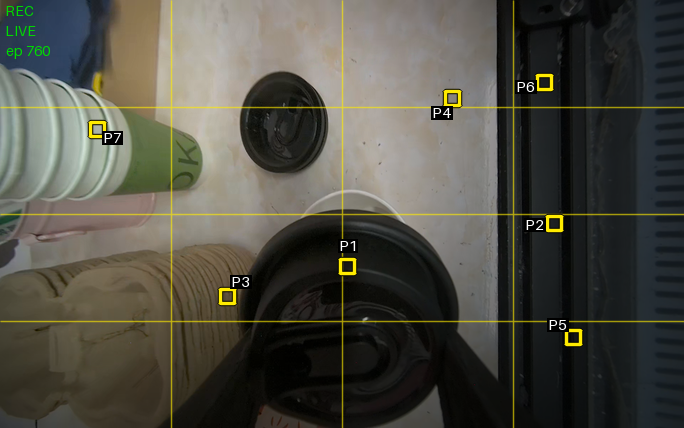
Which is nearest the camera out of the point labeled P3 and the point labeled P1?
The point labeled P1.
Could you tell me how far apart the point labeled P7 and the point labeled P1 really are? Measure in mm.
234 millimeters.
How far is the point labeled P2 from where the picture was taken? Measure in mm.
208 millimeters.
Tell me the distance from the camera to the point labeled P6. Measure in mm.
209 millimeters.
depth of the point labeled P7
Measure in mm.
185 millimeters.
